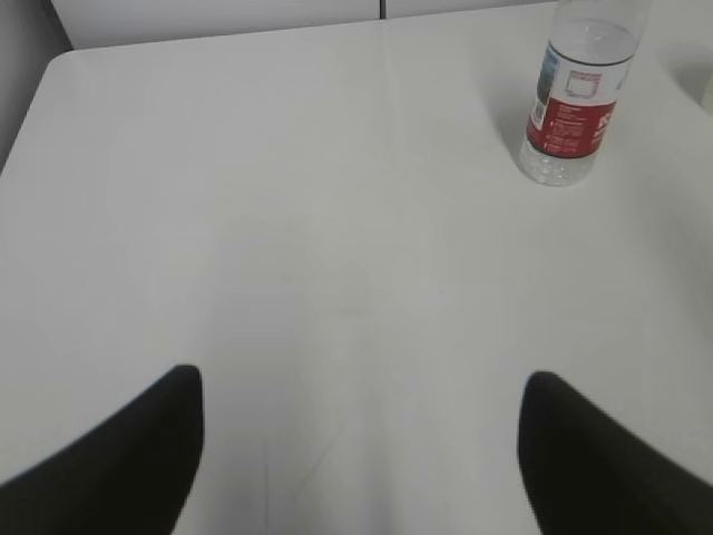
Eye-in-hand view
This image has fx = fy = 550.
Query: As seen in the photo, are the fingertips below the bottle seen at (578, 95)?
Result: yes
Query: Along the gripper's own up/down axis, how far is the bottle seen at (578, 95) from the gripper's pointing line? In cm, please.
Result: 3.2 up
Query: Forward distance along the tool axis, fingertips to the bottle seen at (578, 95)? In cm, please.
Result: 32.5
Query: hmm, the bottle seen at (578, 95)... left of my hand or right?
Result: right
